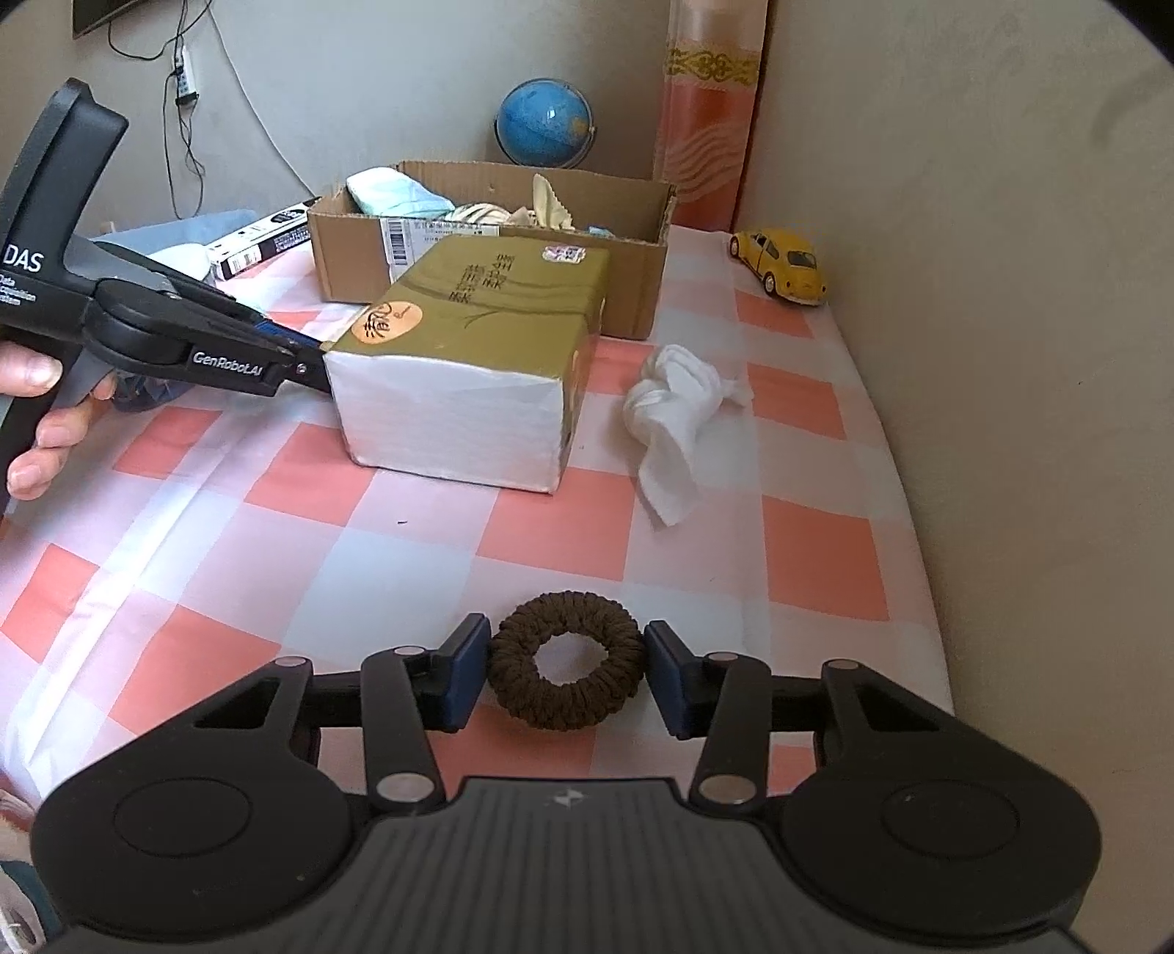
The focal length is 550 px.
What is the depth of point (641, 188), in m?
0.357
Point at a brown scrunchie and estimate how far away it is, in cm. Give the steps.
Location: (580, 704)
Endpoints: (489, 661), (644, 661)
Apparent size = 644 − 489 = 155 px
True size ≈ 3.8 cm
Depth = focal length × true size / apparent size = 550 × 3.8 / 155 = 13.5 cm
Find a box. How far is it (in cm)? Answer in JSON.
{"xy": [458, 376], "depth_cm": 18.8}
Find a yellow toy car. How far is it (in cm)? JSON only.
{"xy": [780, 256], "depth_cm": 37.1}
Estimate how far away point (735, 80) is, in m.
0.633
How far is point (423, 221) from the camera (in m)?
0.278
